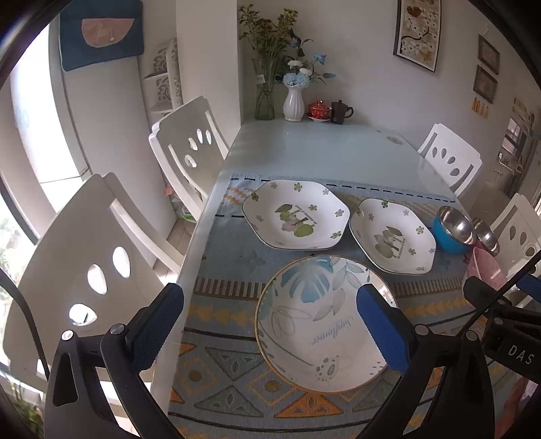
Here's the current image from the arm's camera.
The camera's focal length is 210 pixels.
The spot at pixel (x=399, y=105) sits 30 inches from the camera.
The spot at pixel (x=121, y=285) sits 11 inches from the camera.
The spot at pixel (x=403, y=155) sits 26 inches from the camera.
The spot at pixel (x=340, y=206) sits 15 inches from the camera.
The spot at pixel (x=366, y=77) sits 28 inches from the camera.
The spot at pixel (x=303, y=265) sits 12 inches from the camera.
